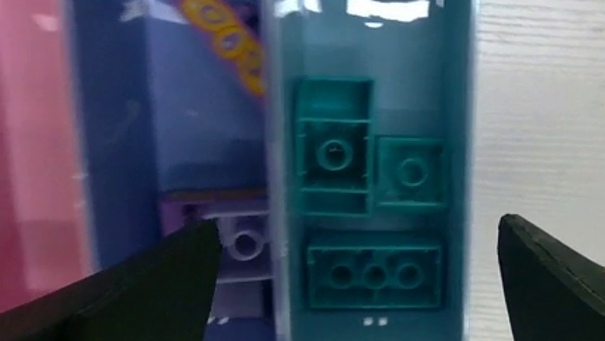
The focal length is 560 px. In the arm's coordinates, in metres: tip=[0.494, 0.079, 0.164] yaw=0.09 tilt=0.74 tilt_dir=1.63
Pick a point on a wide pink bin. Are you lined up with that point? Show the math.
Wide pink bin: pixel (3, 206)
Where the gripper would land if lowered vertically: (359, 173)
Gap right in the picture ~ -0.175 m
Gap up in the picture ~ -0.018 m
Picture right, in the arm's axes = (cos(yaw), sin(yaw)) = (cos(0.09), sin(0.09)) = (0.996, 0.090)
Picture up, in the arm's axes = (-sin(yaw), cos(yaw)) = (-0.090, 0.996)
Move = gap right * picture right + gap up * picture up = -0.175 * (0.996, 0.090) + (-0.018) * (-0.090, 0.996) = (-0.173, -0.034) m
Target = tip + move = (0.494, 0.079) + (-0.173, -0.034) = (0.321, 0.045) m
Distance to move = sqrt((-0.173)**2 + (-0.034)**2) = 0.176 m
Lined up (within 0.02 m)? 0.176 >= 0.02, so no
